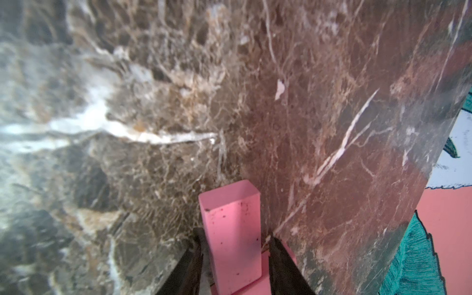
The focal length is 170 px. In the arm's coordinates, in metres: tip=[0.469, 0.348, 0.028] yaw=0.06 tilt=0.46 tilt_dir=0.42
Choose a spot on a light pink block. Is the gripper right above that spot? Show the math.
Light pink block: at (231, 230)
Going straight down, the gripper lands at: (234, 246)
Error right in the picture ≈ -0.009 m
Error up in the picture ≈ 0.024 m
Picture right, in the arm's axes = (cos(yaw), sin(yaw)) = (cos(0.06), sin(0.06)) = (0.998, 0.060)
Picture up, in the arm's axes = (-sin(yaw), cos(yaw)) = (-0.060, 0.998)
Move = error right × picture right + error up × picture up = -0.009 × (0.998, 0.060) + 0.024 × (-0.060, 0.998) = (-0.010, 0.023) m
Goal = tip + move = (0.469, 0.348) + (-0.010, 0.023) = (0.459, 0.371) m
Distance to move = √((-0.010)² + 0.023²) = 0.025 m
Lined up (within 0.02 m)? 0.025 ≥ 0.02, so no
